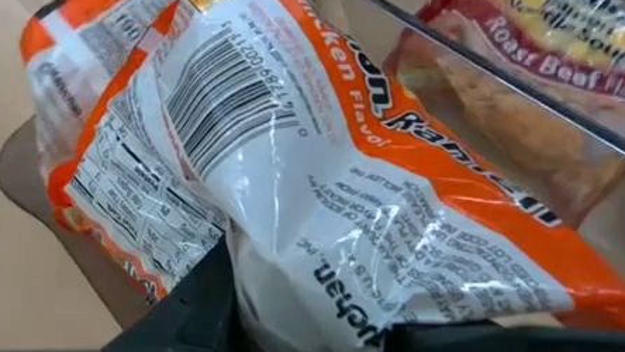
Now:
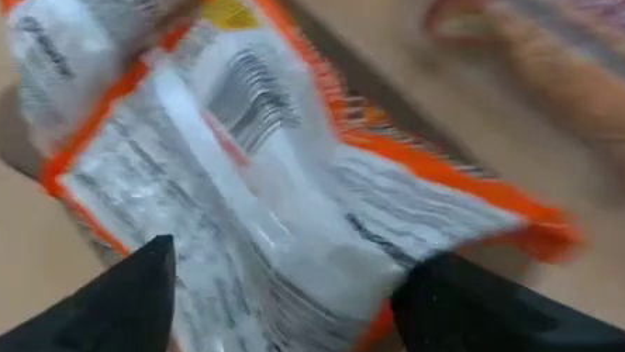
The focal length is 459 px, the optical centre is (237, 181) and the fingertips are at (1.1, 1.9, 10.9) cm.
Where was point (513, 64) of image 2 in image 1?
[463, 109]
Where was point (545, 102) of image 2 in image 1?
[491, 139]
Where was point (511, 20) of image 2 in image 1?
[458, 71]
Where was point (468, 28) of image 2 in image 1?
[424, 81]
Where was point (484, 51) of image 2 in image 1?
[439, 99]
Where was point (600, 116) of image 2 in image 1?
[536, 148]
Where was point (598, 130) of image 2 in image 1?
[536, 160]
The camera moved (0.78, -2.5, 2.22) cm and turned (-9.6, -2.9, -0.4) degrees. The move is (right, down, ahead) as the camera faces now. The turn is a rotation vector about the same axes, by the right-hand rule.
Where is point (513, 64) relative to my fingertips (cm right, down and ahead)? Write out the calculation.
Same point in image 1: (463, 109)
Lens distortion: small
Corrected for the turn = (463, 109) rotated by (9.6, 2.9, 0.4) degrees = (504, 26)
Disparity in y = 26 - 64 = -38 px
Pixels from centre = 26 - 181 = -155 px
Depth = (focal length * move down - pixels from centre * move ahead) / disparity = (459 * (-2.5) - (-155) * 2.22) / (-38) = (-1147.5 - (-344.1)) / (-38) = -803.4 / (-38) = 21.1 cm
Right of the camera ≈ 12.8 cm
Down from the camera ≈ -5.5 cm
Offset = (right, down, depth) - fingertips = (12.8, -5.5, 21.1) - (1.1, 1.9, 10.9) = (11.7, -7.4, 10.2) cm
Would the fingertips close on that exact spot? no
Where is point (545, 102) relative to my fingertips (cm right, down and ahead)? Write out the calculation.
Same point in image 1: (491, 139)
Lens distortion: small
Corrected for the turn = (491, 139) rotated by (9.6, 2.9, 0.4) degrees = (531, 59)
Disparity in y = 59 - 102 = -43 px
Pixels from centre = 59 - 181 = -122 px
Depth = (focal length * move down - pixels from centre * move ahead) / disparity = (459 * (-2.5) - (-122) * 2.22) / (-43) = (-1147.5 - (-270.84)) / (-43) = -876.66 / (-43) = 20.4 cm
Right of the camera = (x - centre x) * depth / focal length = (545 - 237) * 20.4 / 459 = 13.7 cm
Down from the camera = (y - centre y) * depth / focal length = (102 - 181) * 20.4 / 459 = -3.5 cm
Offset = (right, down, depth) - fingertips = (13.7, -3.5, 20.4) - (1.1, 1.9, 10.9) = (12.6, -5.4, 9.5) cm
Would the fingertips close on that exact spot? no
